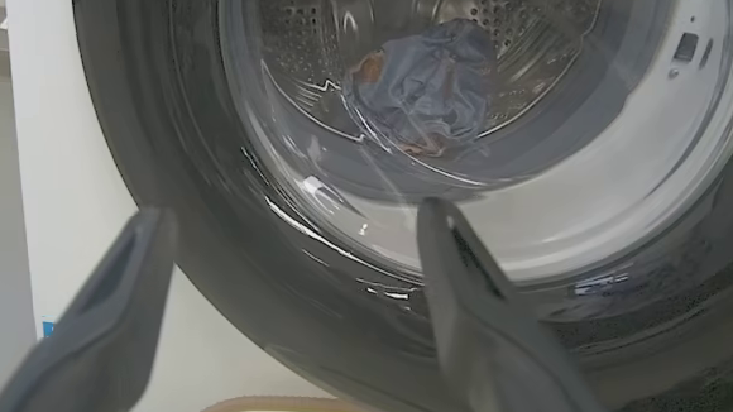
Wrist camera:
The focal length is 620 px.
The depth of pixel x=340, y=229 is 44 cm.
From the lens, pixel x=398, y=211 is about 48 cm away.
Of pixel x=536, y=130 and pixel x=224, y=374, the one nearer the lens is pixel x=536, y=130.
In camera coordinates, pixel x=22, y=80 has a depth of 40 cm.
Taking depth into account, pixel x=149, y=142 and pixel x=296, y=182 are 10 cm apart.
